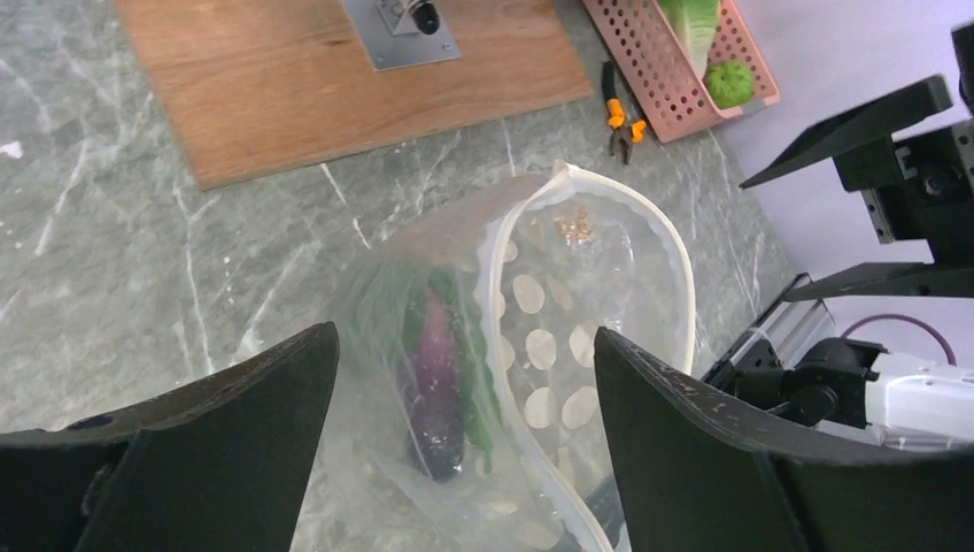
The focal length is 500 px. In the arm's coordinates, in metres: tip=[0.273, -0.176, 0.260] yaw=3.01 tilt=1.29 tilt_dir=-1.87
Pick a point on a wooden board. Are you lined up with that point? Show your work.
Wooden board: pixel (275, 94)
Going straight down, the gripper lands at: (300, 407)
Gap right in the picture ~ -0.057 m
Gap up in the picture ~ 0.233 m
Picture right, in the arm's axes = (cos(yaw), sin(yaw)) = (cos(3.01), sin(3.01)) = (-0.991, 0.131)
Picture up, in the arm's axes = (-sin(yaw), cos(yaw)) = (-0.131, -0.991)
Move = gap right * picture right + gap up * picture up = -0.057 * (-0.991, 0.131) + 0.233 * (-0.131, -0.991) = (0.026, -0.238) m
Target = tip + move = (0.273, -0.176) + (0.026, -0.238) = (0.299, -0.414) m
Distance to move = sqrt(0.026**2 + (-0.238)**2) = 0.239 m
Lined up (within 0.02 m)? 0.239 >= 0.02, so no
